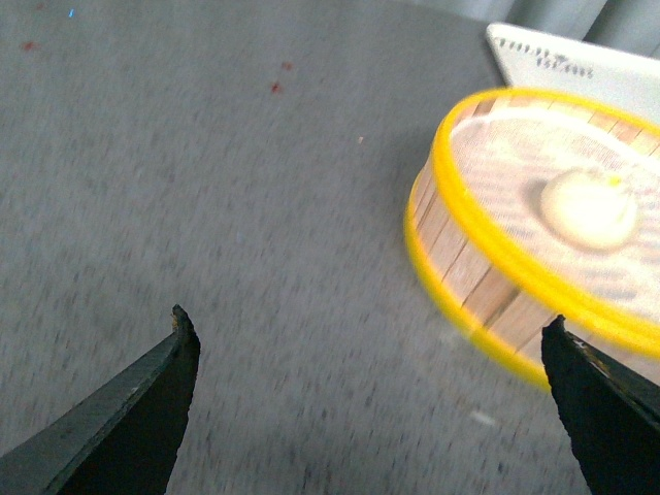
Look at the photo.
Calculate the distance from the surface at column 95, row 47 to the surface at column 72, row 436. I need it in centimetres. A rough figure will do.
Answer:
approximately 40 cm
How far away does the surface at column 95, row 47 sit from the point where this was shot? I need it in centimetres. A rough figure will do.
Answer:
approximately 36 cm
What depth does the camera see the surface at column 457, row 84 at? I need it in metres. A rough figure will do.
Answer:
approximately 0.44 m
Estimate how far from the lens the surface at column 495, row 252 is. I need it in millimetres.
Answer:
approximately 187 mm
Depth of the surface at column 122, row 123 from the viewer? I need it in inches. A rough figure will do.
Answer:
approximately 12 in
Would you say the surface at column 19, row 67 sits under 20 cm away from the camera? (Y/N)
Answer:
N
